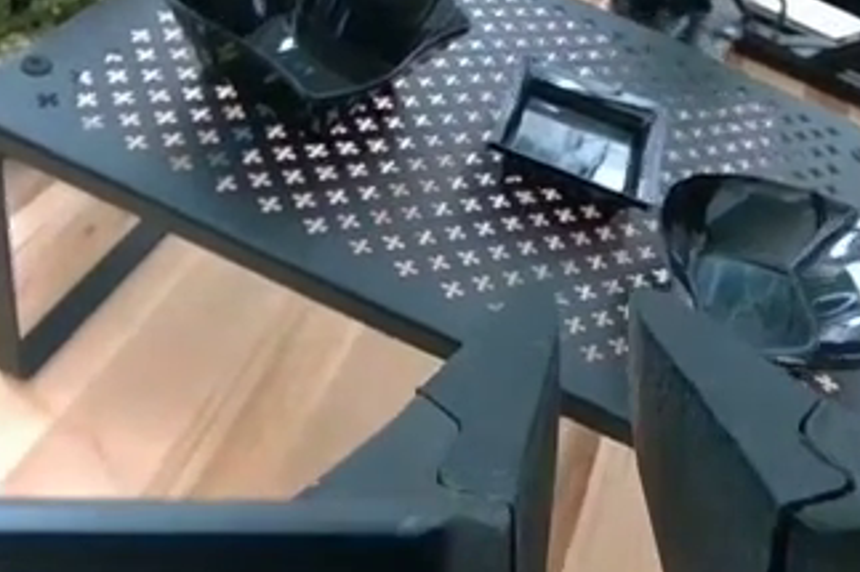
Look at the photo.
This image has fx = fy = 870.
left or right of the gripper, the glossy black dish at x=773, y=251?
I'm going with right.
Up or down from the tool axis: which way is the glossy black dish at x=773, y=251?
Shift down.
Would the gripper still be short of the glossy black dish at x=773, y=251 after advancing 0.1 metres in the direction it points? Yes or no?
Yes.
